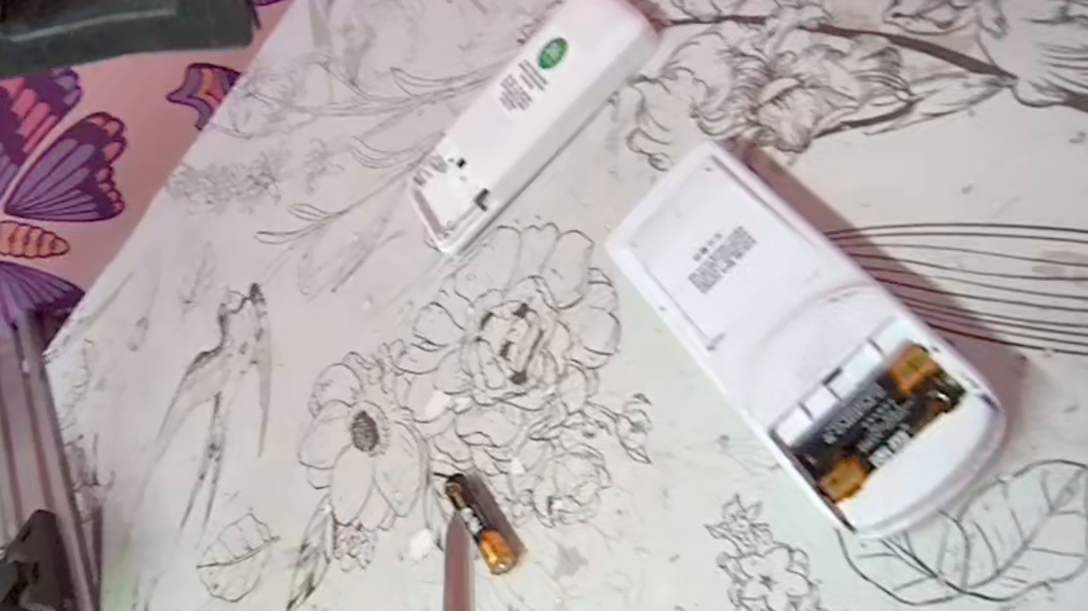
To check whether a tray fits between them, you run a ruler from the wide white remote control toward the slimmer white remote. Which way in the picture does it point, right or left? left
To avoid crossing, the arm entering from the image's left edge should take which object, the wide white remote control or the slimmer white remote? the slimmer white remote
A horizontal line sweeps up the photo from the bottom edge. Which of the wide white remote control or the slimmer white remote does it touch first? the wide white remote control
